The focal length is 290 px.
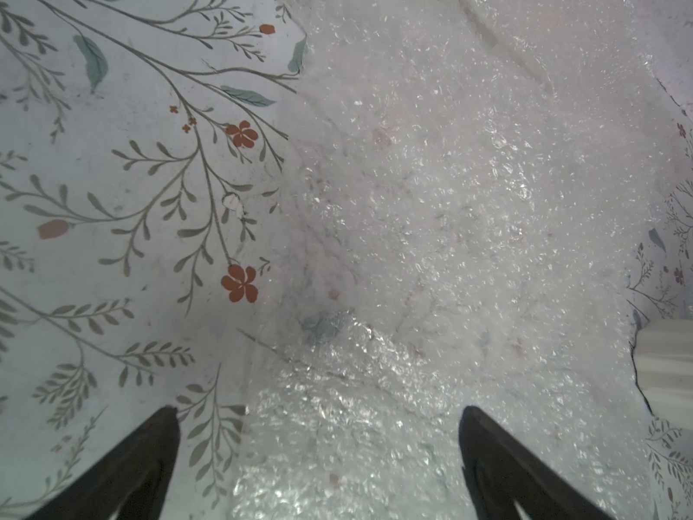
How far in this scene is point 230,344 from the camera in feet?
0.434

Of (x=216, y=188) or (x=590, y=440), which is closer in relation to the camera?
(x=216, y=188)

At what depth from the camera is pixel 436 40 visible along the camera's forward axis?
0.219 metres

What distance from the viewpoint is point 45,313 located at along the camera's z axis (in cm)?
10.8

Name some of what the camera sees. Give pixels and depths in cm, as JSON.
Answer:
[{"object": "bubble wrap", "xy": [380, 427], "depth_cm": 15.3}]

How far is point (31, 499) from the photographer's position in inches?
3.84

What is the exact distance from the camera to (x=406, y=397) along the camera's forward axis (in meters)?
0.162

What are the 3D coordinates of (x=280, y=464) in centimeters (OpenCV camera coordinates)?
(-3.1, 8.7, 13.1)

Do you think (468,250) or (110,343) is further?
(468,250)

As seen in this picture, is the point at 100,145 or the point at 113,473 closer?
the point at 113,473

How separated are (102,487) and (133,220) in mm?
101

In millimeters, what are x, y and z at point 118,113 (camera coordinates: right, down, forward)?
(-108, -65, 131)

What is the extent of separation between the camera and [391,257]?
0.174m

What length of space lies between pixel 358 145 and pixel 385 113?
32 millimetres

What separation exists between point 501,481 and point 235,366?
0.106m

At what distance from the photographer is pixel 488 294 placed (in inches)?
7.77

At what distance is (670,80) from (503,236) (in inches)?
13.28

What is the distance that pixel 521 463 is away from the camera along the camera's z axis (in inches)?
2.81
